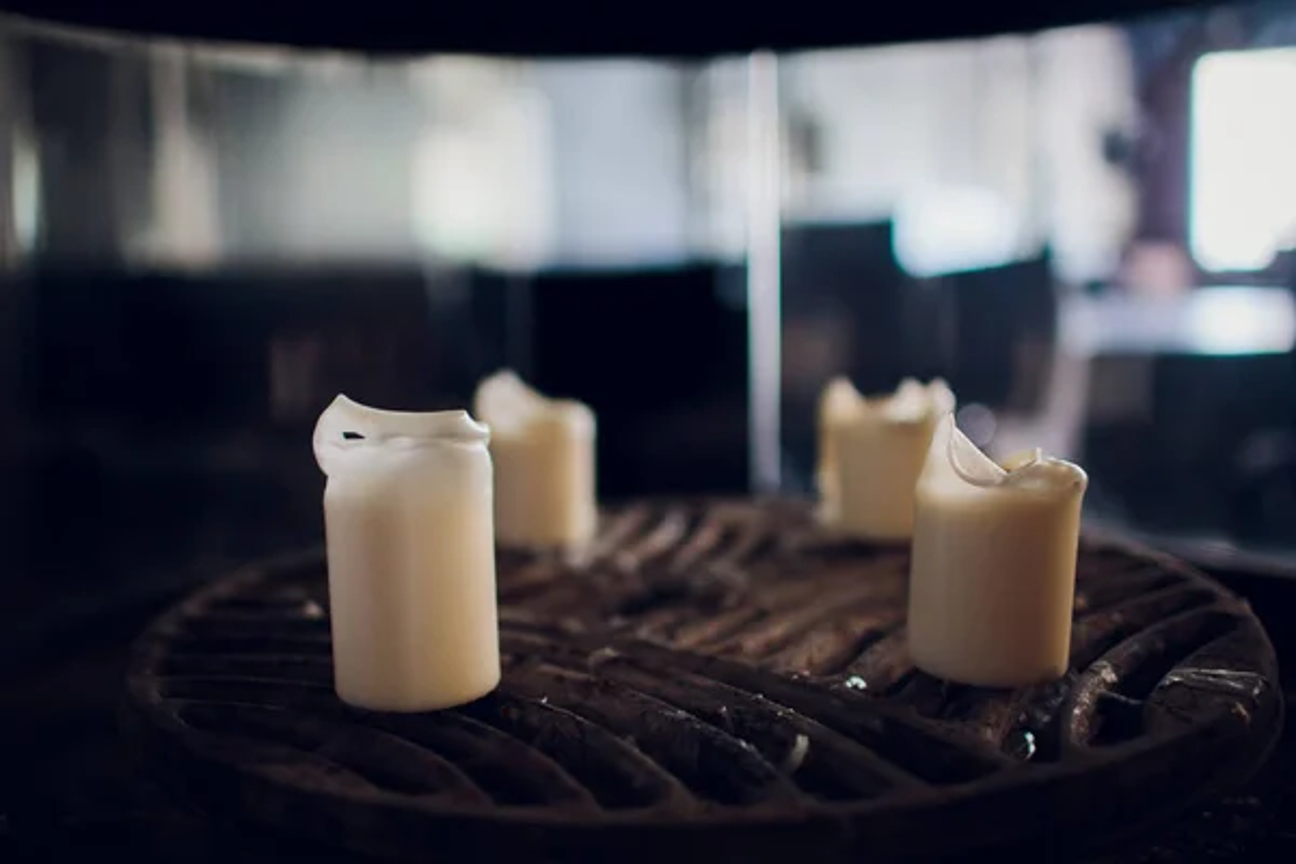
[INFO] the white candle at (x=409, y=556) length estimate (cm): 12.0
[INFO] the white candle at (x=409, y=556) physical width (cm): 6.6
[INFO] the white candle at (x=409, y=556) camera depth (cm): 72.8
